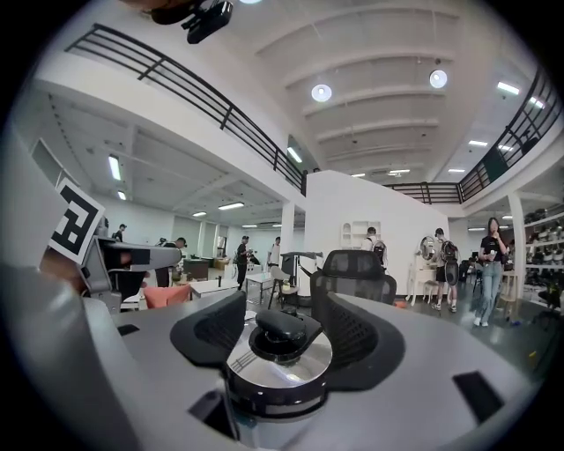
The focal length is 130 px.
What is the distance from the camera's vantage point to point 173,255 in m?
0.164

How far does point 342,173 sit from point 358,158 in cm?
343.8

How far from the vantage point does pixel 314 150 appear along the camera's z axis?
525.0 centimetres

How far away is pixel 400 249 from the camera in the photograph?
8.420 ft

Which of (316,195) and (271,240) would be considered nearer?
(316,195)

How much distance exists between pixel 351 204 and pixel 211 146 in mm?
3391

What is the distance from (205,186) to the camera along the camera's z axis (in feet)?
9.580

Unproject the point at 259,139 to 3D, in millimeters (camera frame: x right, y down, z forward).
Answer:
(-604, -1976, 2657)

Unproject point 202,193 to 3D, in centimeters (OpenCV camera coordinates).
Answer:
(-230.3, -93.1, 324.3)

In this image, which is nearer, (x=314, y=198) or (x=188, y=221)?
(x=314, y=198)

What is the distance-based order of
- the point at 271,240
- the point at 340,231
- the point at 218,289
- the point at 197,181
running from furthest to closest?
the point at 271,240 → the point at 340,231 → the point at 197,181 → the point at 218,289

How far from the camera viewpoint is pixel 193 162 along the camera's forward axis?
2146mm

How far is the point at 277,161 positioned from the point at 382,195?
2869mm

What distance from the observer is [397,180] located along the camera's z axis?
5.772 meters

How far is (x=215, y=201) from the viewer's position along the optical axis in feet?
13.722

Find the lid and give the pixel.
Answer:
[283,361]

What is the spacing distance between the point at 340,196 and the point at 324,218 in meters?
0.761

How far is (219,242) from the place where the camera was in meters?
6.038
